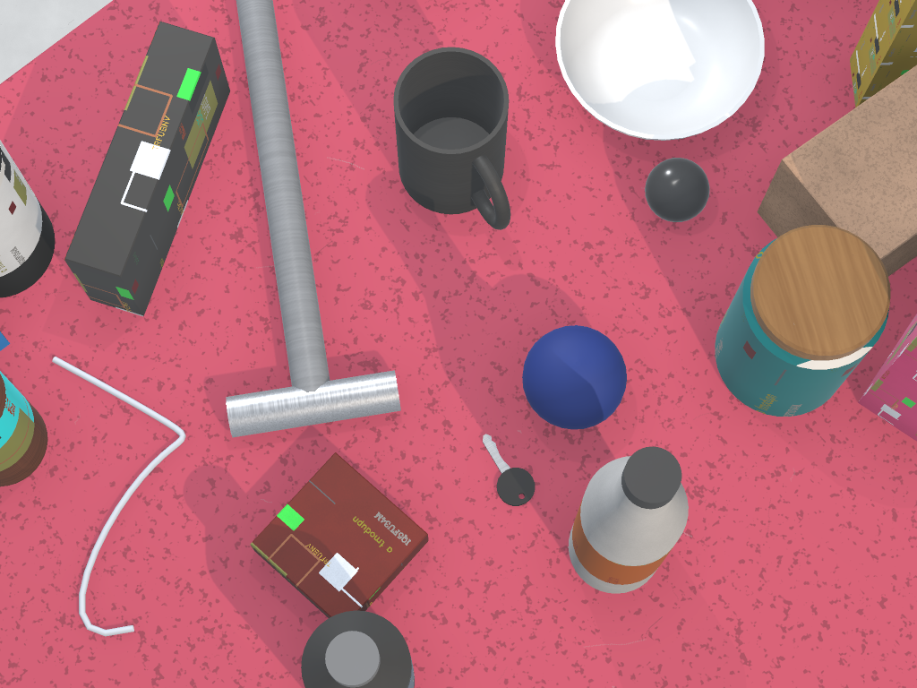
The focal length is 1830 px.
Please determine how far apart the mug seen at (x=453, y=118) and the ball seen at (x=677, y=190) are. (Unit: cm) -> 16.5 cm
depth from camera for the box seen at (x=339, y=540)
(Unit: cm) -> 114.4 cm
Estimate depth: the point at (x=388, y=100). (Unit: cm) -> 125.4 cm
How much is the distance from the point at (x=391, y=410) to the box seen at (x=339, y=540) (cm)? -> 9.3 cm
